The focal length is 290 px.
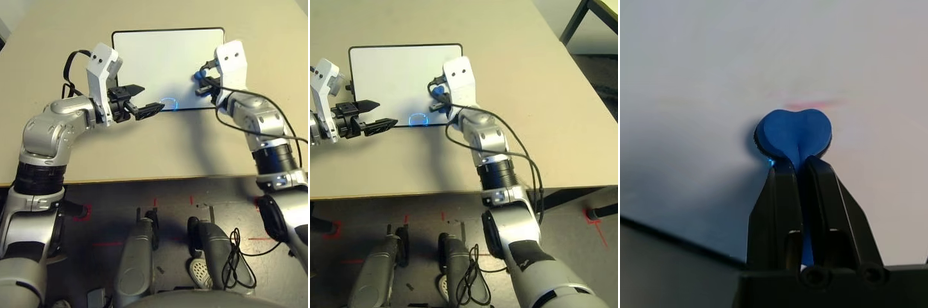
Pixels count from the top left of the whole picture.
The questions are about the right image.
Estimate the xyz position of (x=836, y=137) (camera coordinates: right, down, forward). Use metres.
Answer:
(0.035, -0.009, 0.160)

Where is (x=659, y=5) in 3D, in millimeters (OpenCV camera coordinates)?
(-67, -88, 176)

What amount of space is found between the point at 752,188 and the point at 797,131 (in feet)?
0.148

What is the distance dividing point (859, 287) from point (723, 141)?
11.8cm

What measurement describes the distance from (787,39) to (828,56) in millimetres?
26

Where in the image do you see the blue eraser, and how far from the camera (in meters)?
(792,133), 0.136 meters

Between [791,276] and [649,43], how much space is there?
0.528 ft

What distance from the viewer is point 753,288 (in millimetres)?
65

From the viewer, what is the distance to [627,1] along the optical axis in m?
0.178

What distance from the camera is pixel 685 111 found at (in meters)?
0.169

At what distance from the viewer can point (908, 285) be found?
0.065 metres

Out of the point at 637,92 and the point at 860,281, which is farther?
the point at 637,92

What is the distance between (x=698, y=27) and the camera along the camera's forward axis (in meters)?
0.173

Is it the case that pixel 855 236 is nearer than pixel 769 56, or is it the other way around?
pixel 855 236

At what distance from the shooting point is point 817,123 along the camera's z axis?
0.136 m

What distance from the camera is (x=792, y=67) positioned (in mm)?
166

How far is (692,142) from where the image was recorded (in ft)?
0.547
